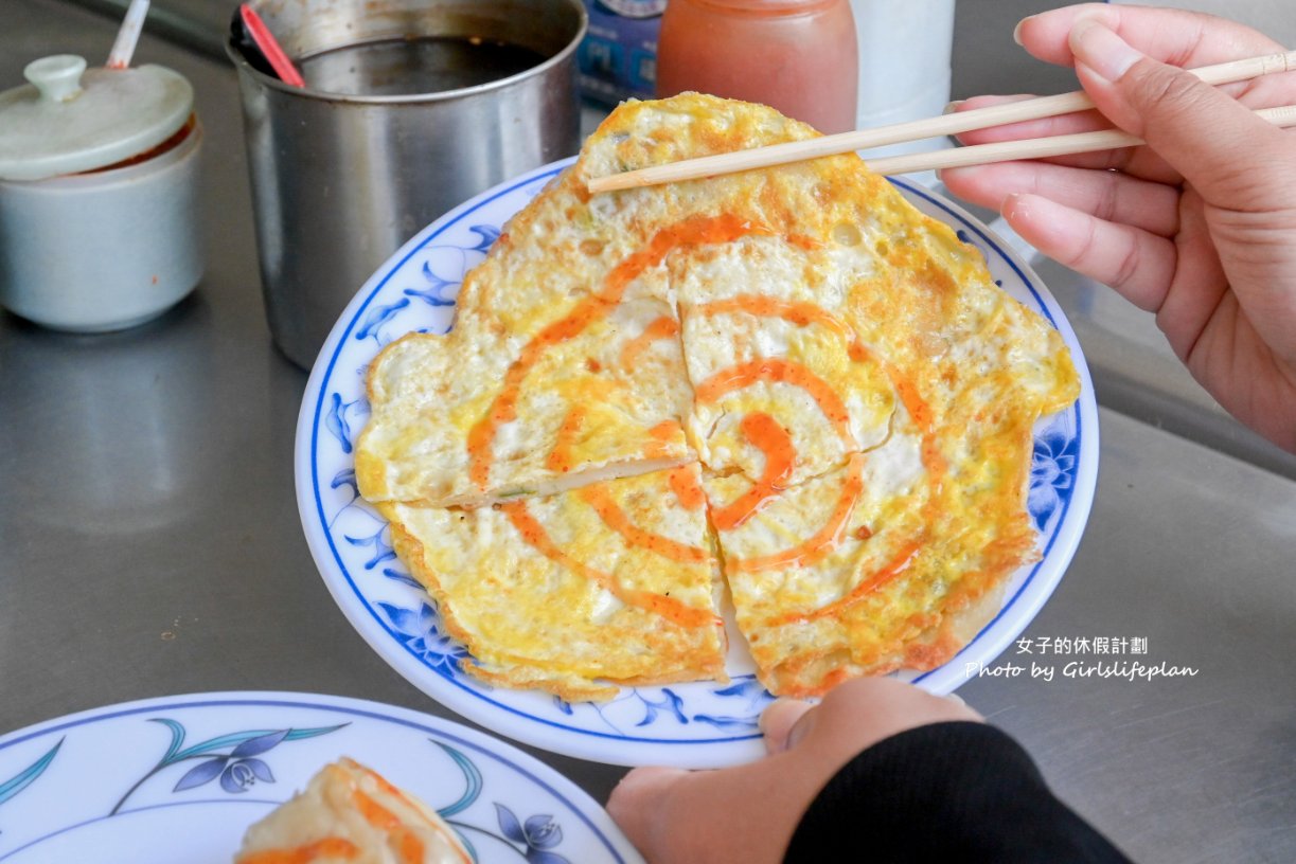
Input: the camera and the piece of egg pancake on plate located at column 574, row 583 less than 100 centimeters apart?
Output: yes
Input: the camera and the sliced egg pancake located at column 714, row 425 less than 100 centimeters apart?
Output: yes
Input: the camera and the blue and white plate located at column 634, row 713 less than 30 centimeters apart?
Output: no
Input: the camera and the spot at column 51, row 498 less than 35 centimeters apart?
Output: no
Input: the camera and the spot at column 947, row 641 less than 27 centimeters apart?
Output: no
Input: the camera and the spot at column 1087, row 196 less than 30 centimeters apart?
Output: no
